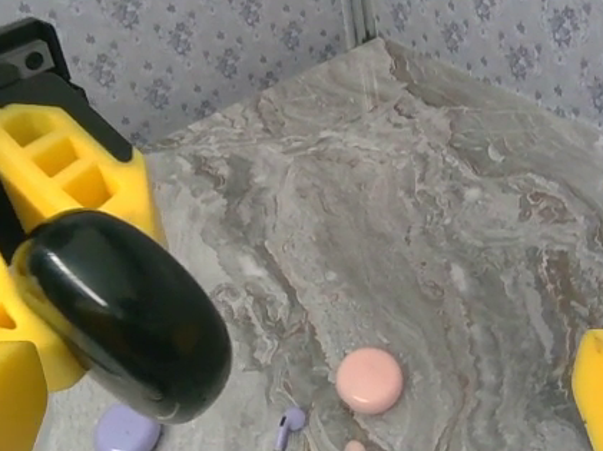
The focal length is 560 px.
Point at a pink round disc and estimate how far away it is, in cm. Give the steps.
Location: (368, 378)
Edges: (337, 381), (403, 381)
Span in the image = 403 - 337 = 66 px
True span ~ 4.8 cm
Depth = focal length * true span / span in the image = 560 * 4.8 / 66 = 40.7 cm
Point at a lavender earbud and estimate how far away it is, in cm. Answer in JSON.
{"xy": [292, 421], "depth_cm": 40.4}
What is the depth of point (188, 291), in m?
0.102
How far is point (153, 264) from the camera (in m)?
0.101
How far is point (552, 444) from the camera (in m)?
0.367
